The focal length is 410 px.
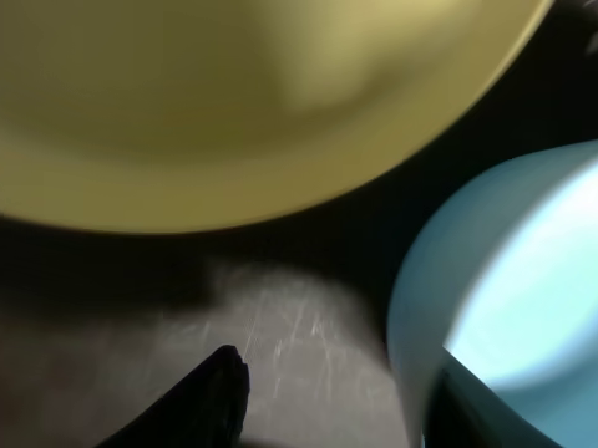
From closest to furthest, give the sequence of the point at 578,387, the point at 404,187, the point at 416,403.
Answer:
the point at 416,403, the point at 404,187, the point at 578,387

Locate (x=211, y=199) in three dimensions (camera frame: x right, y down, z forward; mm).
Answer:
(-19, -5, 92)

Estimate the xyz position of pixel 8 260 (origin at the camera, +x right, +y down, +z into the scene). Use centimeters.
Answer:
(-7.0, 0.9, 10.1)

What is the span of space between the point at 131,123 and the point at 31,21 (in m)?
0.028

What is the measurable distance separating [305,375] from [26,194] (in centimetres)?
8.6

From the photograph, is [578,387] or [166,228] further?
[578,387]

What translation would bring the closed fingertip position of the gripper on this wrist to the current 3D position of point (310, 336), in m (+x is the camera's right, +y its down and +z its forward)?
(-0.002, 0.000, 0.025)

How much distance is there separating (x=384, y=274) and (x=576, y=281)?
6.9 centimetres

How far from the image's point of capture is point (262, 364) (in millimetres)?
120

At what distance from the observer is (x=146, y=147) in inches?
3.81

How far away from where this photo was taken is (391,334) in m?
0.116

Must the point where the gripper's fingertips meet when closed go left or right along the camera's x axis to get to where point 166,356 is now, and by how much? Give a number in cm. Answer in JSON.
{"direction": "left", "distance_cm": 4.2}

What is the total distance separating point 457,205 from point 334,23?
0.188ft

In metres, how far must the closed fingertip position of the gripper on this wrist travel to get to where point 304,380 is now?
0.032

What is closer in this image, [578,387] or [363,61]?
[363,61]

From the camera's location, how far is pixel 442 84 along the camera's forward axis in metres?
0.096

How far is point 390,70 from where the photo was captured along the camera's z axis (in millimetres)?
101

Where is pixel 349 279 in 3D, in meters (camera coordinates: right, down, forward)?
(0.015, 0.016, 0.117)

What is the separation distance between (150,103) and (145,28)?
1.6 cm

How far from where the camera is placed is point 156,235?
106mm

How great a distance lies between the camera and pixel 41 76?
92 mm

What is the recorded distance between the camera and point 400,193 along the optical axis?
0.370 ft

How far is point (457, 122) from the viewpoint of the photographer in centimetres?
11.0

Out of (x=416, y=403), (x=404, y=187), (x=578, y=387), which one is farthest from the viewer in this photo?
(x=578, y=387)

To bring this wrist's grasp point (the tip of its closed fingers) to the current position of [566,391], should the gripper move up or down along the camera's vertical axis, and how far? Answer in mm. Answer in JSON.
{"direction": "down", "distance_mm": 26}

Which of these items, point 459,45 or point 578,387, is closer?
point 459,45
